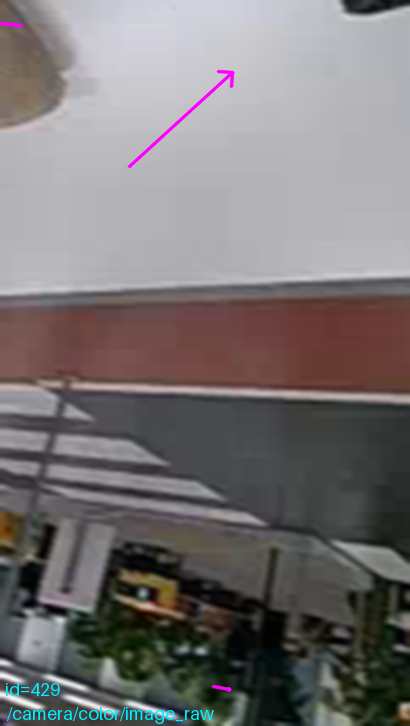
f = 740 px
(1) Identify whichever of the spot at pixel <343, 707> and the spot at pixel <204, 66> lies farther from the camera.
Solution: The farther one is the spot at pixel <343, 707>.
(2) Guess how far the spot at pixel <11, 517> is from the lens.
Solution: The camera is 8.73m from the spot at pixel <11, 517>.
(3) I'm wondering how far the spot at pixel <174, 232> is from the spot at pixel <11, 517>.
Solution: My estimate is 8.77m.
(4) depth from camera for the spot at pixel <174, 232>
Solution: The depth is 0.48m.
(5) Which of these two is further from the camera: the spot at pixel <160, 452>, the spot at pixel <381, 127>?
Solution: My answer is the spot at pixel <160, 452>.
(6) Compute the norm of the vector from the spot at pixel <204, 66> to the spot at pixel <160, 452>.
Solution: Straight line: 4.39m.
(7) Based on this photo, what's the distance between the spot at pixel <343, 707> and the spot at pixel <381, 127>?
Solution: 9.37m or so.
